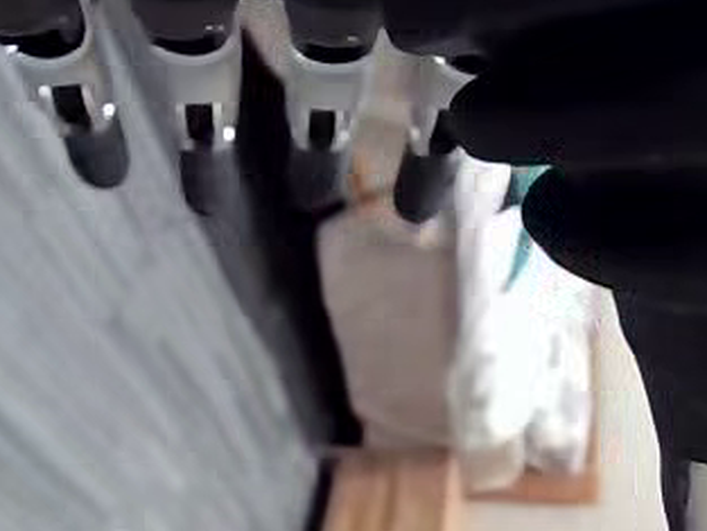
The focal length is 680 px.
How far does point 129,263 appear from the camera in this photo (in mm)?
1256

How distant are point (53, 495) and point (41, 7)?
105.5 centimetres

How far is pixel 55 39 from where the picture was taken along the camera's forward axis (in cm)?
13.3

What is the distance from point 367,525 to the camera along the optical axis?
6.808ft

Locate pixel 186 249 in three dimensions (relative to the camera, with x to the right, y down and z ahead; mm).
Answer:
(-365, -37, 1471)

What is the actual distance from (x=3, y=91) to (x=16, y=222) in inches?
7.34

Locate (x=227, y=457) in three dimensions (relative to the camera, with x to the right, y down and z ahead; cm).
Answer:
(-30.9, 46.8, 160.0)

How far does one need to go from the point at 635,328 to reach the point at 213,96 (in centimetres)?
10.8

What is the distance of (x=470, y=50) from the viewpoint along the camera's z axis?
0.233 feet

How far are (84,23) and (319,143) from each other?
6.4 cm

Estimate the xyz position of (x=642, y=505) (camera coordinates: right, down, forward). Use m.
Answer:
(0.960, 0.805, 2.331)

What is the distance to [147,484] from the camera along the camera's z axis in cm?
126.3

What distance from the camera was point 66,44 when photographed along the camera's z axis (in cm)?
13.6

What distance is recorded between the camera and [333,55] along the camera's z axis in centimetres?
13.9

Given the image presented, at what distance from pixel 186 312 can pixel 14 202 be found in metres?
0.532

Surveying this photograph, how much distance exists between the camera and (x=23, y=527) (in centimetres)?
92.4

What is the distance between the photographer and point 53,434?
1005 millimetres
